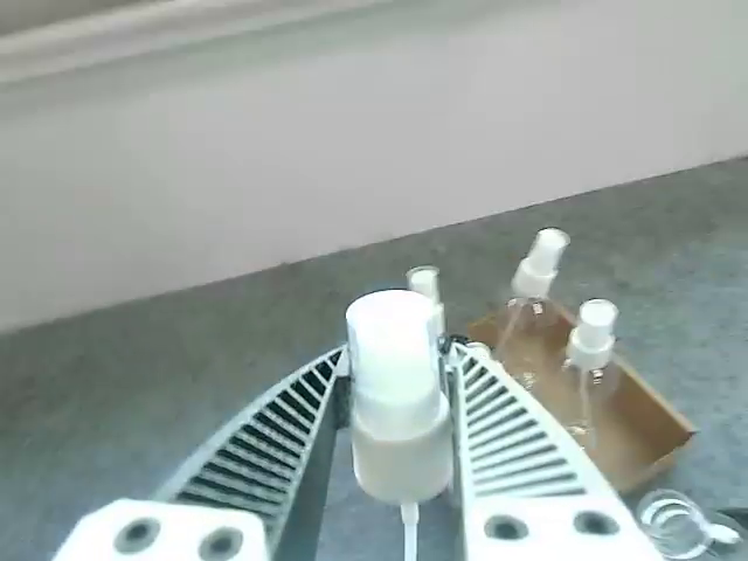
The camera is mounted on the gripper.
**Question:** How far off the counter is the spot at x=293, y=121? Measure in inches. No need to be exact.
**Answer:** 6

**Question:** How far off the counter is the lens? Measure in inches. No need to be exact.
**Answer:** 15

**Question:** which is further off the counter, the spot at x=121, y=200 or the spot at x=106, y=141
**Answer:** spot at x=106, y=141

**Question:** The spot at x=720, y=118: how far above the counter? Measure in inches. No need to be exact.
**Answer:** 2

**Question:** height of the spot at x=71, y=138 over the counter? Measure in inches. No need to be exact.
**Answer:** 7

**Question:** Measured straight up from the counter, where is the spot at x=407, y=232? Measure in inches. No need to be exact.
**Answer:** 0

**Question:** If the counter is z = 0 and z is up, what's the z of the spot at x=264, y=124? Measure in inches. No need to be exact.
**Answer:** 6

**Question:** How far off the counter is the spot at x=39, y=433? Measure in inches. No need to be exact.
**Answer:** 0

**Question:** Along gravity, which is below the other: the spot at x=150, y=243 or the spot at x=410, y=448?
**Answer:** spot at x=150, y=243

